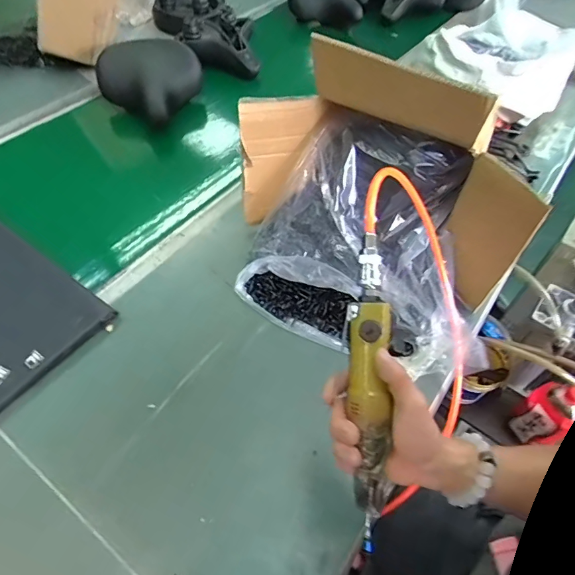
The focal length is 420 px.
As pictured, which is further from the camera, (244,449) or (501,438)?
(501,438)

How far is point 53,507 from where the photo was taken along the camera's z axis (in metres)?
0.516

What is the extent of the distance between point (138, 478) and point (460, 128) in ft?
1.962

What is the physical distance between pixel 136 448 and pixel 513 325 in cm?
90.2

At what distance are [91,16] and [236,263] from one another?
2.499ft

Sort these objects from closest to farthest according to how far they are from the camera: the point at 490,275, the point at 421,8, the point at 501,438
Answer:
the point at 490,275 → the point at 501,438 → the point at 421,8

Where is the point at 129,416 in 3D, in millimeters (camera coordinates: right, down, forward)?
(-215, 175, 578)

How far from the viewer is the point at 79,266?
124.1cm

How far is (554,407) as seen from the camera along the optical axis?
2.628 ft

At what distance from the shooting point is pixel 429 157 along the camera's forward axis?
2.000 ft

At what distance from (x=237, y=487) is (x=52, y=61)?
3.925 feet

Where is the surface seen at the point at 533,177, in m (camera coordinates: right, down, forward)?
(0.534, -0.239, 0.921)

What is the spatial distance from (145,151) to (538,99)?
3.062 ft

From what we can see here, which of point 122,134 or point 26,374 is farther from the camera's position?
point 122,134

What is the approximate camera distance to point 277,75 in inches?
56.39

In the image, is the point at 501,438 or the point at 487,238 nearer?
the point at 487,238

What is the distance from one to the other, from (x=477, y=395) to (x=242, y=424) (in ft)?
1.897

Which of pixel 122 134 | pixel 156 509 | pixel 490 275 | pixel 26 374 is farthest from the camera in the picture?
pixel 122 134

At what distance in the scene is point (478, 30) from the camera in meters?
1.027

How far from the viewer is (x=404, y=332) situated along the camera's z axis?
25.13 inches

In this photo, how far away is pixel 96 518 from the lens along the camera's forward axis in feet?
1.670

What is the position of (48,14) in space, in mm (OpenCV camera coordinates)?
(-567, -648, 1009)

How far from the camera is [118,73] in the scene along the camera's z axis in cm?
96.0
